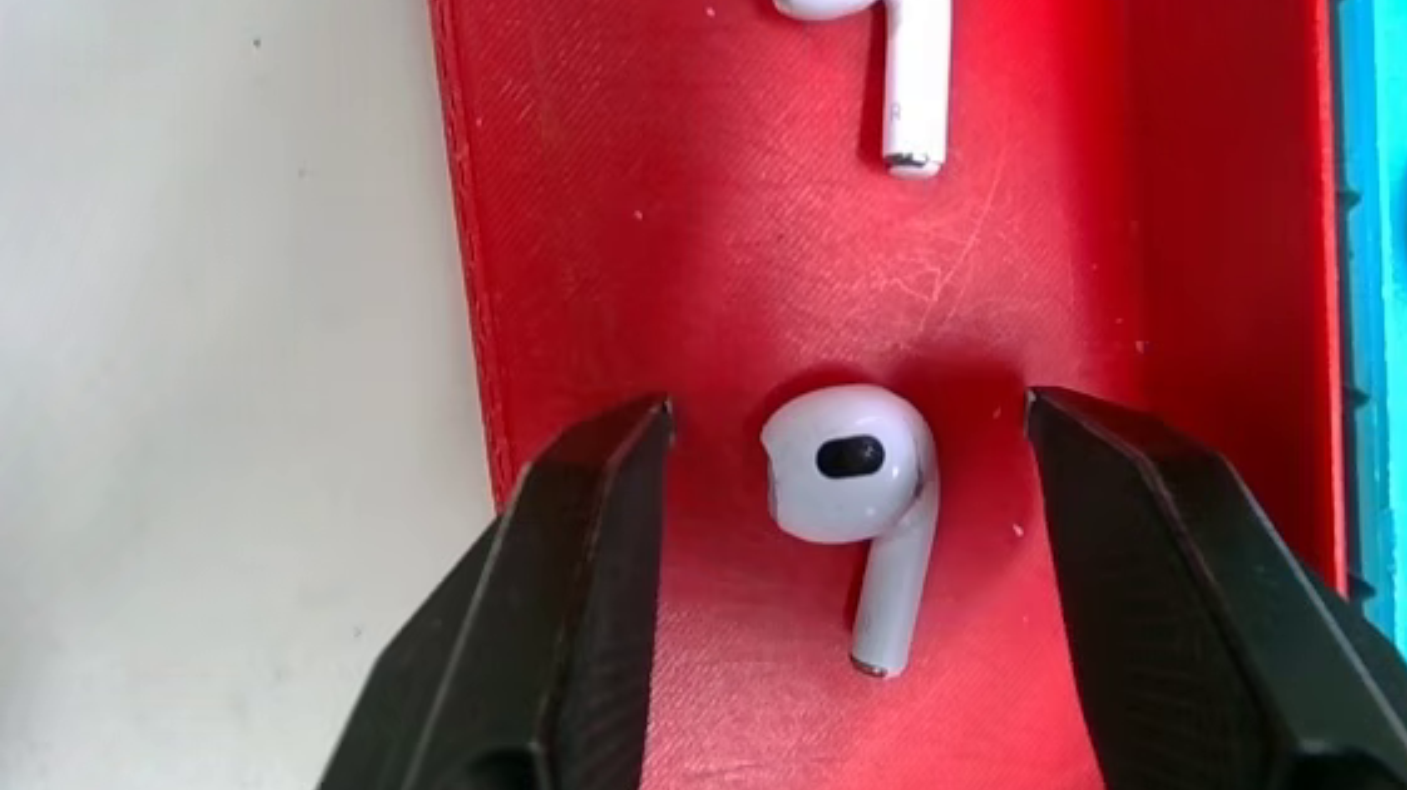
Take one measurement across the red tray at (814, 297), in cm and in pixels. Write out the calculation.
Physical span ≈ 8.7 cm
Edge pixels: (473, 307), (1333, 284)
Span in the image = sqrt((1333 - 473)^2 + (307 - 284)^2) = 860 px
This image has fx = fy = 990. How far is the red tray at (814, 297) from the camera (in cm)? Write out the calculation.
Distance = focal length * physical span / span in the image = 990 * 8.7 / 860 = 10.0 cm
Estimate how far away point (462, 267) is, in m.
0.11
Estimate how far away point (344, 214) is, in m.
0.12
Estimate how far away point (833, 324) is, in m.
0.11
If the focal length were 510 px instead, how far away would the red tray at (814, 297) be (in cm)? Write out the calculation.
Distance = focal length * physical span / span in the image = 510 * 8.7 / 860 = 5.2 cm
